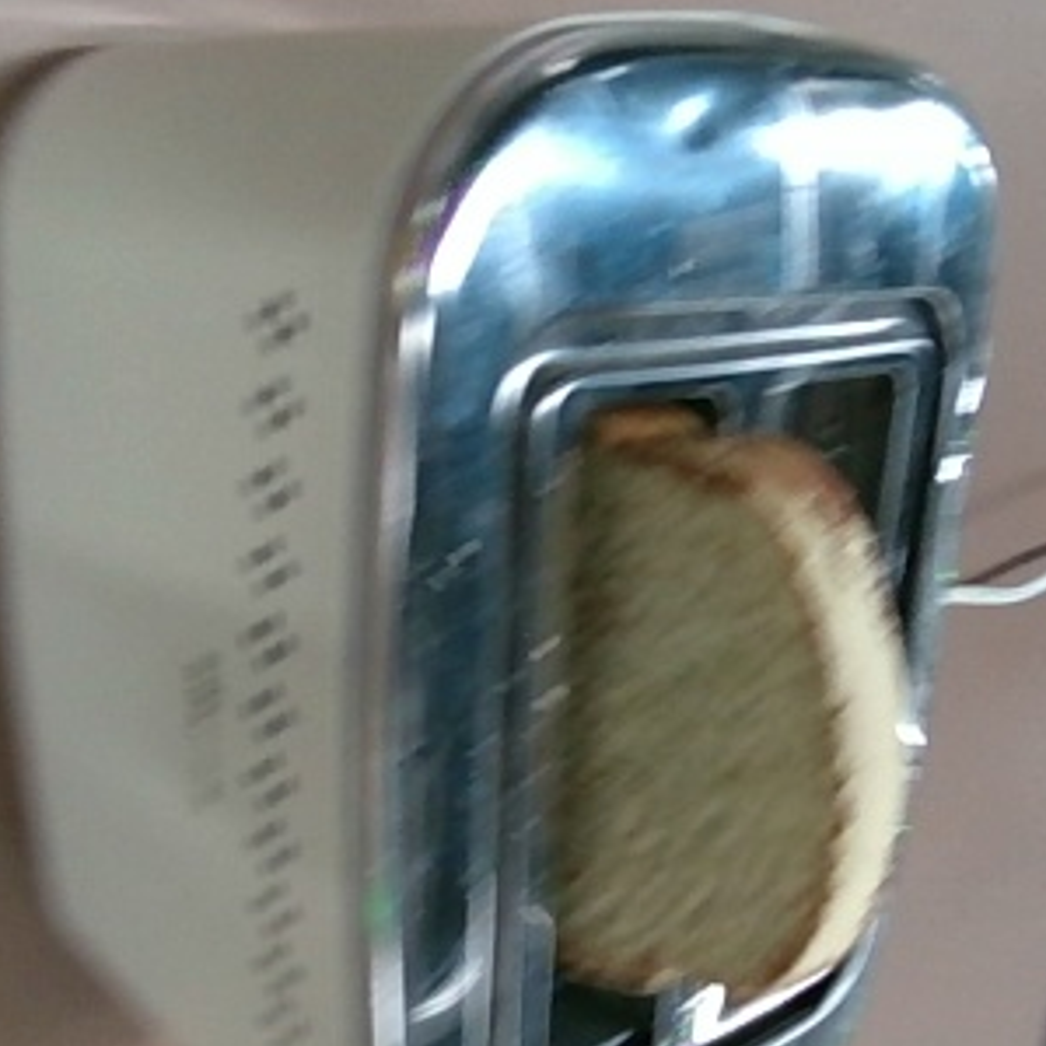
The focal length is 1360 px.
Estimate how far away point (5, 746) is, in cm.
35.7
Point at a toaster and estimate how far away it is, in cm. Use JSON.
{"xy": [320, 288], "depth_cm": 19.7}
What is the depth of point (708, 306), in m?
0.217
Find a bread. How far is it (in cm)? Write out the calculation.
Position in the image: (732, 750)
Opposite edges: (722, 984), (742, 439)
Apparent size = sqrt((742 - 722)**2 + (984 - 439)**2) = 545 px
Physical size ~ 9.5 cm
Depth = focal length * physical size / apparent size = 1360 * 9.5 / 545 = 23.7 cm
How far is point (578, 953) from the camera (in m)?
0.259
